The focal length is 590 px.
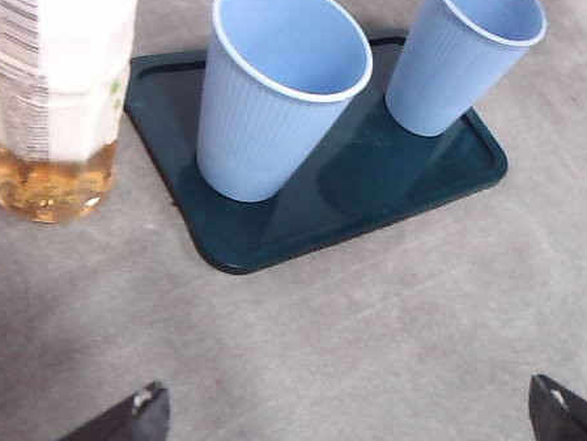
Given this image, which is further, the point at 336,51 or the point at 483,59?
the point at 483,59

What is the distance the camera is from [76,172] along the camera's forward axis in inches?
11.88

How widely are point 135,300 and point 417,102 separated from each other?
0.244 m

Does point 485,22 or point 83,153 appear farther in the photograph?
point 485,22

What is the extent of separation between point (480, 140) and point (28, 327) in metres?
0.355

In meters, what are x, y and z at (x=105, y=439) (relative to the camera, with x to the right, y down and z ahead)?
(-0.030, 0.035, 0.098)

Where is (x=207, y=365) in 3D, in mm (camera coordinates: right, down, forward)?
(-45, 77, 317)

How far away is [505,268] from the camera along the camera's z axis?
0.422 metres

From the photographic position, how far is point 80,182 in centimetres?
31.0

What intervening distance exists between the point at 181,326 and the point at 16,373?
0.078 metres

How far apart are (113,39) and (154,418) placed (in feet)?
0.570

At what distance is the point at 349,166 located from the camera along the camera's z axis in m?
0.419

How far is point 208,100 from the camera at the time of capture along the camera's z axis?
1.066ft

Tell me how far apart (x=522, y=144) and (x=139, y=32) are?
318 mm

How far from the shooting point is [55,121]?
0.266m

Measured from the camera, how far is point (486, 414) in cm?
35.3

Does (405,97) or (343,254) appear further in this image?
(405,97)

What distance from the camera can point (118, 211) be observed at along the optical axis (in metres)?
0.349

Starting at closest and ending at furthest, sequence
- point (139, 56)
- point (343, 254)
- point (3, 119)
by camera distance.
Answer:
point (3, 119) → point (343, 254) → point (139, 56)

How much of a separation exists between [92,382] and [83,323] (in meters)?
0.031

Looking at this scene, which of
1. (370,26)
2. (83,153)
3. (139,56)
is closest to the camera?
(83,153)

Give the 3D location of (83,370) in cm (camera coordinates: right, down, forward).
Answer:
(-10.1, 7.3, 29.7)

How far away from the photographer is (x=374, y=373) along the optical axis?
34.4 cm
